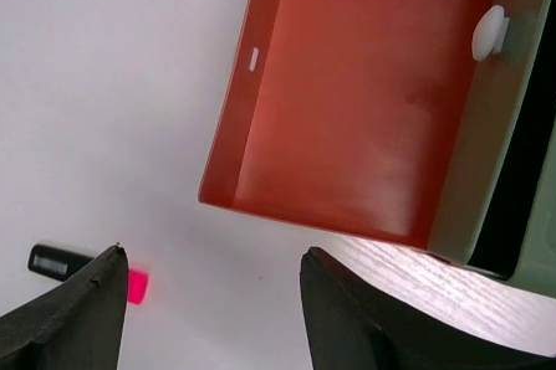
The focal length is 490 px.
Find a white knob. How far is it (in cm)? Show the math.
Position in the image: (488, 32)
Edge pixels: (482, 60), (497, 5)
Size in pixels = √((497 - 482)² + (60 - 5)²) = 57 px
Real size ≈ 2.1 cm
Distance from the camera = focal length × real size / size in pixels = 490 × 2.1 / 57 = 18.1 cm
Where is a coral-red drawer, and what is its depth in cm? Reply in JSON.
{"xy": [352, 107], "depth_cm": 30.9}
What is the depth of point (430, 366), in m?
0.06
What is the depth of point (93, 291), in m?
0.11
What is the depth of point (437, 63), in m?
0.30
